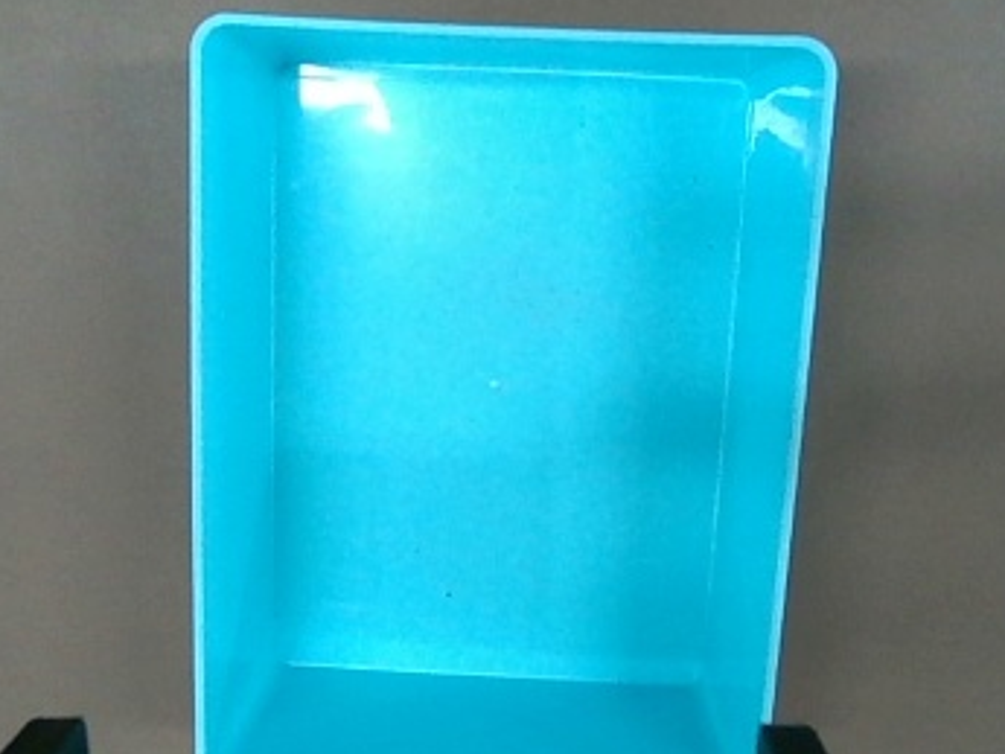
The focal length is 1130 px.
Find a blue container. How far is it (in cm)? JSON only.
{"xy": [505, 263], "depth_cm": 53.3}
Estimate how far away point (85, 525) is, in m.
0.561
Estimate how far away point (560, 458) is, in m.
0.551
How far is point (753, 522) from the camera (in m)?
0.494
